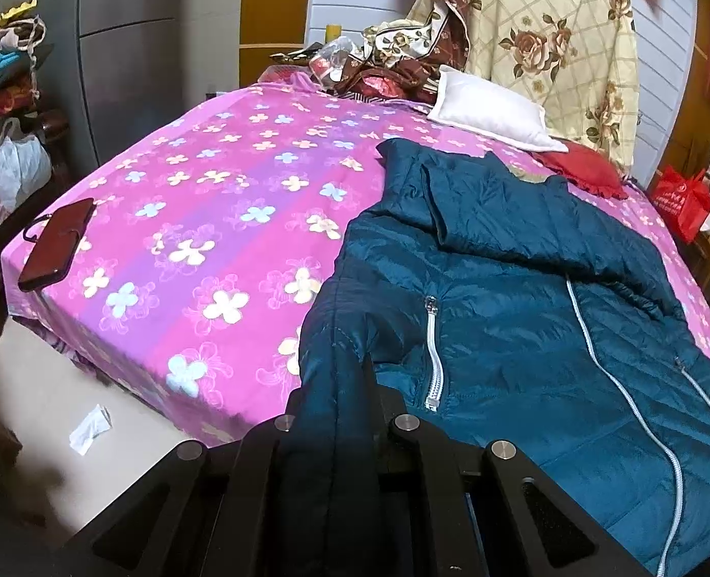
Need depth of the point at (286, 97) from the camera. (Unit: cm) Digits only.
71
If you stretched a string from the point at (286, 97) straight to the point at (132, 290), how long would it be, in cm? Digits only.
69
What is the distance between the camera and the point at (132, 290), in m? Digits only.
0.25
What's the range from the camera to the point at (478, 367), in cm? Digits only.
21
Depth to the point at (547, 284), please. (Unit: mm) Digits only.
301
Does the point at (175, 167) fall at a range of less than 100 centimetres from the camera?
Yes.
